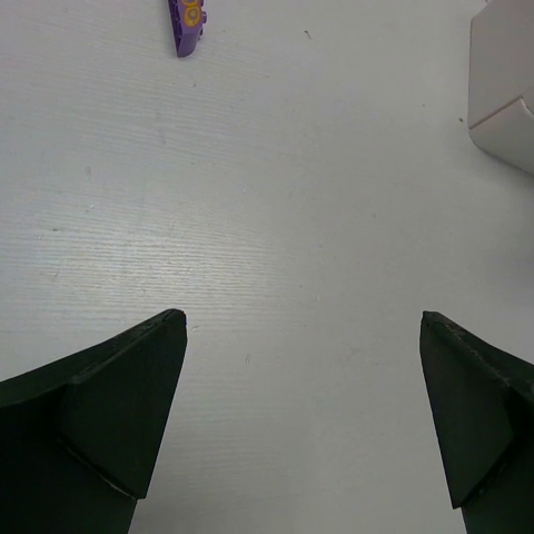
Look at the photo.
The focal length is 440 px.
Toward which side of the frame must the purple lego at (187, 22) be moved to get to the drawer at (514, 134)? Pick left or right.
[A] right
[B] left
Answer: A
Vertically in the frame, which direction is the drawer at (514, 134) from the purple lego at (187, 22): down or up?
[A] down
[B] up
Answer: A
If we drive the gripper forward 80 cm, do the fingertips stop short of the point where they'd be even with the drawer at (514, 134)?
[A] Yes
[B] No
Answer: B
